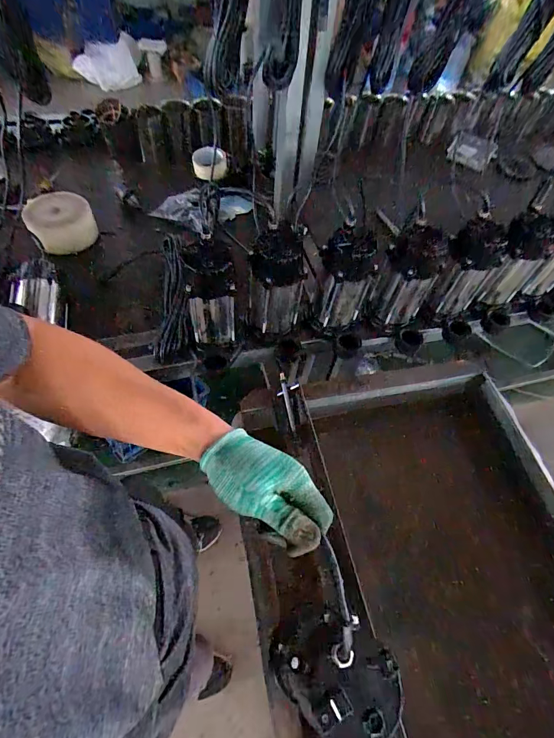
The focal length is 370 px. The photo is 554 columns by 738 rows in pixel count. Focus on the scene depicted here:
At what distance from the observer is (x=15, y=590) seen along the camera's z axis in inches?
8.68

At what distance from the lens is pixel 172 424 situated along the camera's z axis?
0.357 metres

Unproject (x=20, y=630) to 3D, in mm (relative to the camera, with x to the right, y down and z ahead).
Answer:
(-156, 159, 224)

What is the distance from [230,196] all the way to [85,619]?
0.990m

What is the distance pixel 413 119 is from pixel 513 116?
0.334 metres

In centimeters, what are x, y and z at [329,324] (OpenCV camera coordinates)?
(11.3, -9.5, 78.5)

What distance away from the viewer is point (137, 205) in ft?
3.291

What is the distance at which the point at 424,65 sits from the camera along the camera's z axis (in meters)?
0.958

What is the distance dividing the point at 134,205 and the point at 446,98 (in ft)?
3.716

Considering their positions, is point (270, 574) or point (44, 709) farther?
point (270, 574)

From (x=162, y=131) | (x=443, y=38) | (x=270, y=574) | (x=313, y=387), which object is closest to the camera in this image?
(x=270, y=574)

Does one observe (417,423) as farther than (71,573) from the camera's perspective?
Yes

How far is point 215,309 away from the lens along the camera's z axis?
2.248ft

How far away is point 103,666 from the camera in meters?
0.284

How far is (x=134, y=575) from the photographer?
13.09 inches

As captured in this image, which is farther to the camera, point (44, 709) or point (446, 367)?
point (446, 367)

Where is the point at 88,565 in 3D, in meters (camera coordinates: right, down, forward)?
(-0.146, 0.152, 0.285)

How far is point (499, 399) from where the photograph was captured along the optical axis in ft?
2.489

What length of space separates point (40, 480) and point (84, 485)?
6.3 centimetres

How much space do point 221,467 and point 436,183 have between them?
143.7 cm

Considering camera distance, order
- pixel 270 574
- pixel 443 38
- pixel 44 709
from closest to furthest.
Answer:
pixel 44 709
pixel 270 574
pixel 443 38

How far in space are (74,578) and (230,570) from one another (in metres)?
1.130

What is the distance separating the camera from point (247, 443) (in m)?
0.355
